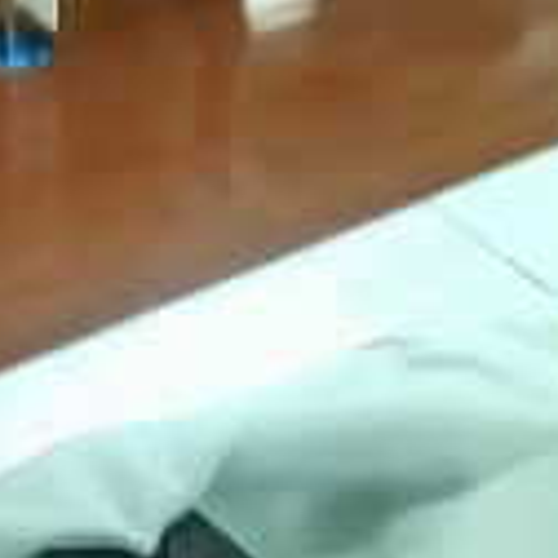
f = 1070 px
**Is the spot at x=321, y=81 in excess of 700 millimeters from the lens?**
Yes

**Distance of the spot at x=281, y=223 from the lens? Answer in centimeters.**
117.8 centimeters

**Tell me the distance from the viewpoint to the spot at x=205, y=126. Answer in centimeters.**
130.9 centimeters

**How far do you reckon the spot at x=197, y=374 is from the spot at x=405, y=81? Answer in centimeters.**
62.1 centimeters

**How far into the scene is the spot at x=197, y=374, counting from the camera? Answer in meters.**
0.987 meters

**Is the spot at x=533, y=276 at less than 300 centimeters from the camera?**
Yes

